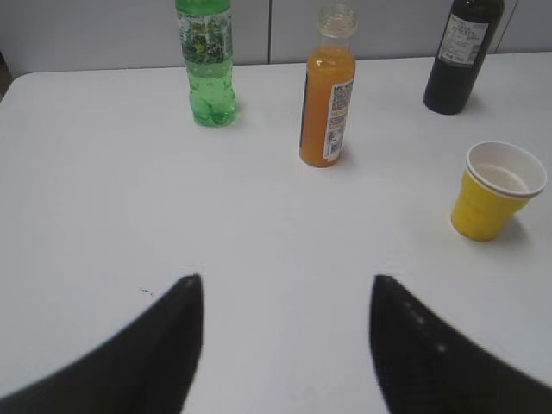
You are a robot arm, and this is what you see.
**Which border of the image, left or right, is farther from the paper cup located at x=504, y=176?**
Left.

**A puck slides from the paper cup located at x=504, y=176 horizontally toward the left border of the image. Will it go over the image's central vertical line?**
Yes.

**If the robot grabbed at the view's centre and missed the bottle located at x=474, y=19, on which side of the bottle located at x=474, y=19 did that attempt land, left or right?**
Left.

